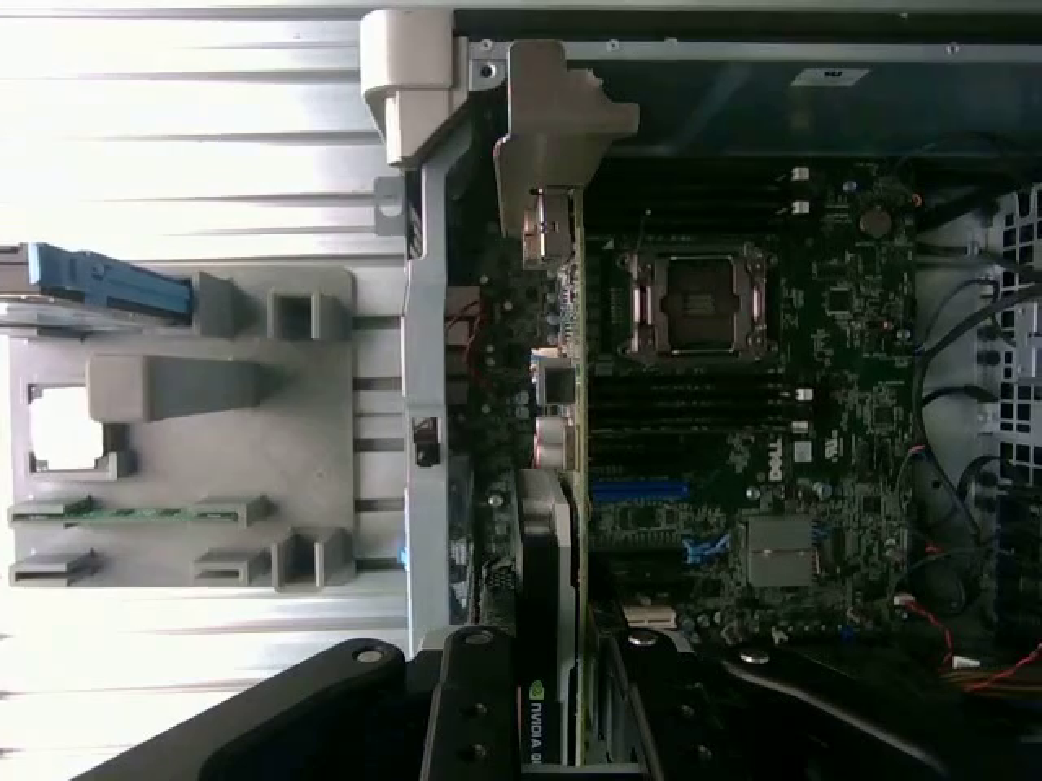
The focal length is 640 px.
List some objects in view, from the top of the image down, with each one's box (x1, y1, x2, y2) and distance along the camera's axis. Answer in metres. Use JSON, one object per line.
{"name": "green motherboard", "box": [588, 163, 917, 643], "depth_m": 0.407}
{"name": "silver CPU chip", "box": [29, 386, 106, 470], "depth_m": 0.393}

